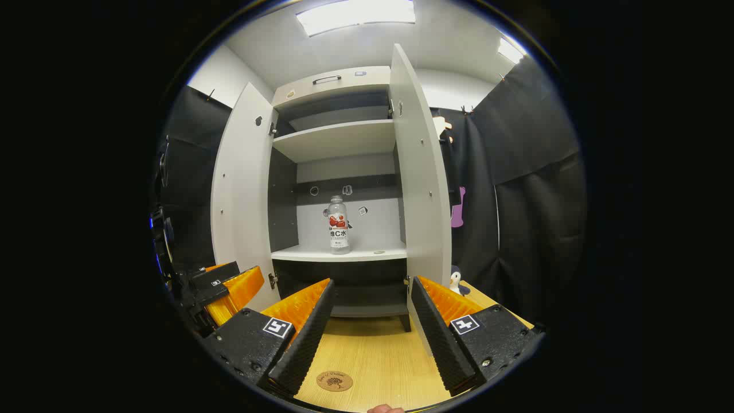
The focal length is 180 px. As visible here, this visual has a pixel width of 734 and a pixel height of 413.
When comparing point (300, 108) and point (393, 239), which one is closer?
point (300, 108)

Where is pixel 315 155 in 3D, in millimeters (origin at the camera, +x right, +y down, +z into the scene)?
(-237, -336, 720)

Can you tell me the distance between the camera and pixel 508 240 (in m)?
0.78

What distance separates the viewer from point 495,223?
35.13 inches

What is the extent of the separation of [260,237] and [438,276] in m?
0.54

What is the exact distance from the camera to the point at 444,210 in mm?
216

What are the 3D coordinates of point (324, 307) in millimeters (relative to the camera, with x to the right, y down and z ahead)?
(-32, 73, 110)

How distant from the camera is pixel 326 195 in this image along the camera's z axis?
32.35 inches

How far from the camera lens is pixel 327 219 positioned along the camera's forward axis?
830mm

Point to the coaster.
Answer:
(334,381)

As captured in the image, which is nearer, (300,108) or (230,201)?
(230,201)

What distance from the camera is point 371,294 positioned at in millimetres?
592

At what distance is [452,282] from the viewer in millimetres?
510

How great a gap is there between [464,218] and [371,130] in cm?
80.2

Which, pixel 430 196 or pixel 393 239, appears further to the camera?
pixel 393 239

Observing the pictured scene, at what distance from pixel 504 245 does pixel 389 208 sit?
2.675ft

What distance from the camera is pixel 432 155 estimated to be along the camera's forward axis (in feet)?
0.72

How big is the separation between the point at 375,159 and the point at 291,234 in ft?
1.84
